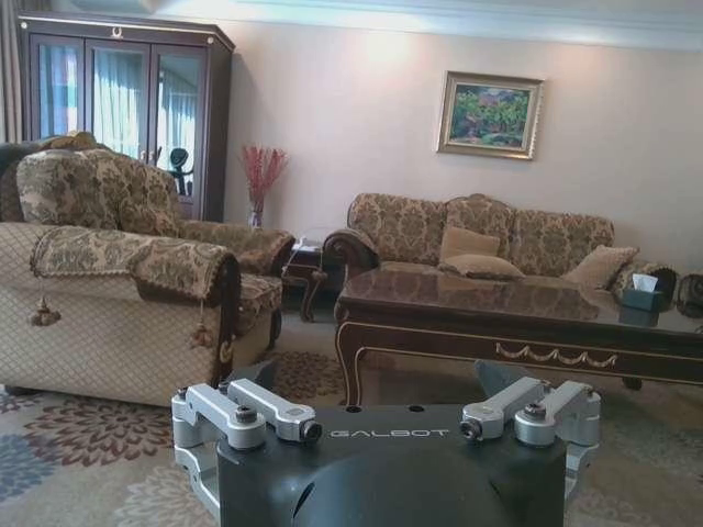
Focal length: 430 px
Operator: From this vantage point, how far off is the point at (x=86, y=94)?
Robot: Approximately 3.33 meters
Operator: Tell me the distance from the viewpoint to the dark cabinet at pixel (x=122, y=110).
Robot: Approximately 3.37 meters
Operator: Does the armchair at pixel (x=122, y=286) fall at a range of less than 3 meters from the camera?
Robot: Yes
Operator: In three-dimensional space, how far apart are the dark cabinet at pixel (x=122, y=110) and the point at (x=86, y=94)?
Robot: Approximately 0.28 meters
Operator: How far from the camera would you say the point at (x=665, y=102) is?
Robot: Approximately 3.46 meters
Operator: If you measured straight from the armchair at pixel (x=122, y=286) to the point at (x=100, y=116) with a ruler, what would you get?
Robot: Approximately 2.66 meters
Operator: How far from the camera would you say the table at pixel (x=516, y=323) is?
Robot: Approximately 1.62 meters
